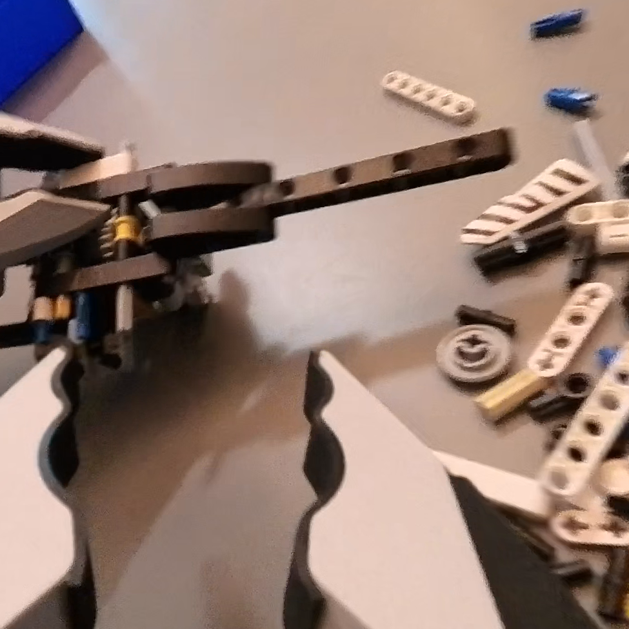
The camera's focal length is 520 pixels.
- the spot at <459, 567> depth value: 75 millimetres.
- depth order the spot at <604, 470> vs the spot at <161, 292> - farther: The spot at <161, 292>.
- the spot at <500, 40> camera distance: 246 millimetres.
- the spot at <209, 280> depth value: 227 millimetres.
- distance from camera to the spot at <311, 110>: 267 millimetres.
- the spot at <582, 599> depth estimate: 126 millimetres.
